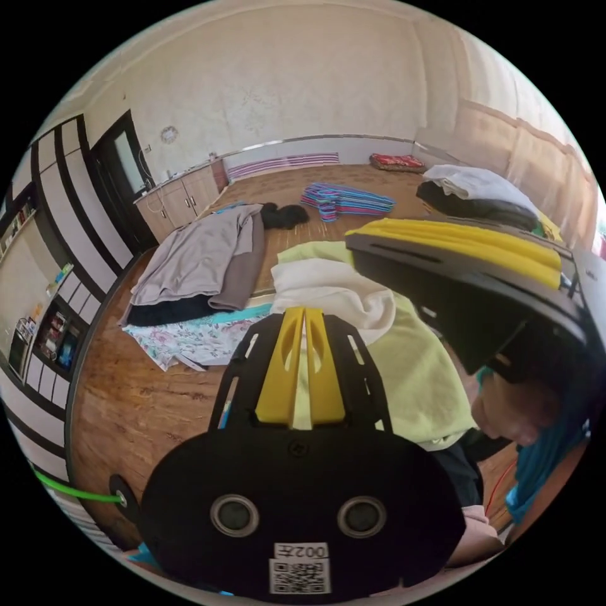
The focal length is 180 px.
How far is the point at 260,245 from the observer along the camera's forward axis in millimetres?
626

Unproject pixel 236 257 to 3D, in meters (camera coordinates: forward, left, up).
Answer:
(0.568, 0.237, 0.171)

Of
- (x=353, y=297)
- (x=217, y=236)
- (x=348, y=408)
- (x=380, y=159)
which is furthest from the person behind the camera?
(x=380, y=159)

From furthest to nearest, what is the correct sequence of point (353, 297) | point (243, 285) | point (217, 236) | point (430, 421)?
point (217, 236) → point (243, 285) → point (353, 297) → point (430, 421)

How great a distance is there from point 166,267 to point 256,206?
517mm

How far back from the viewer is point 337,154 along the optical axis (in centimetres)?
162.9

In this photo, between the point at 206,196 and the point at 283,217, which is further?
the point at 206,196

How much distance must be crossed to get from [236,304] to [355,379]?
1.456ft

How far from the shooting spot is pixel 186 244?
70.6cm

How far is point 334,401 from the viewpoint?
0.07 metres

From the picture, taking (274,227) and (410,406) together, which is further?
(274,227)

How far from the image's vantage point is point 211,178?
1.43 meters

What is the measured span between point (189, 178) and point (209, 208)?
2.486 ft

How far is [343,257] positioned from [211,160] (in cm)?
215.1

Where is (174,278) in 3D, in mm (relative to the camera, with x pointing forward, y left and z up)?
(521, 461, 103)

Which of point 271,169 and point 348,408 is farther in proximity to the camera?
point 271,169

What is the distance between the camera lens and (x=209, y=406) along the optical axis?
0.85 metres

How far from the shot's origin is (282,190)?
116.9cm

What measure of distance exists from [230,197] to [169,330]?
4.339ft

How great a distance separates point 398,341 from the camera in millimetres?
280

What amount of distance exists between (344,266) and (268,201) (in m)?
0.96

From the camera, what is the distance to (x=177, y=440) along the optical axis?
72.1 cm

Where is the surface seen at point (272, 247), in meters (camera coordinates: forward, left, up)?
(0.651, 0.128, 0.230)
